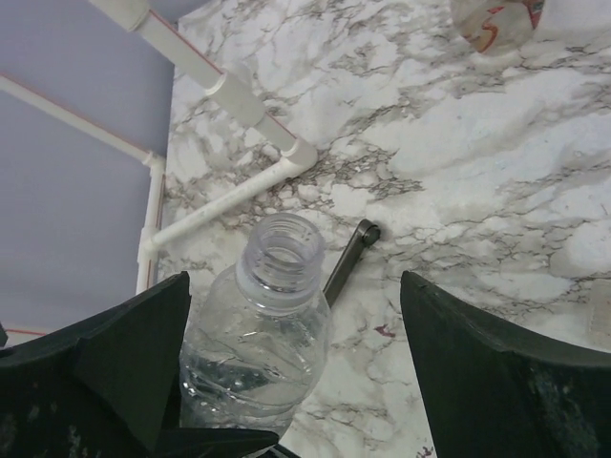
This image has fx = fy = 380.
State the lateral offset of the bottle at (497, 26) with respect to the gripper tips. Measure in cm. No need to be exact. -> Right by 18 cm
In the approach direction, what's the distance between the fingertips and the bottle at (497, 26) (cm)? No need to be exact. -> 28 cm
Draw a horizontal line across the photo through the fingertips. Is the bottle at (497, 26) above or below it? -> Above
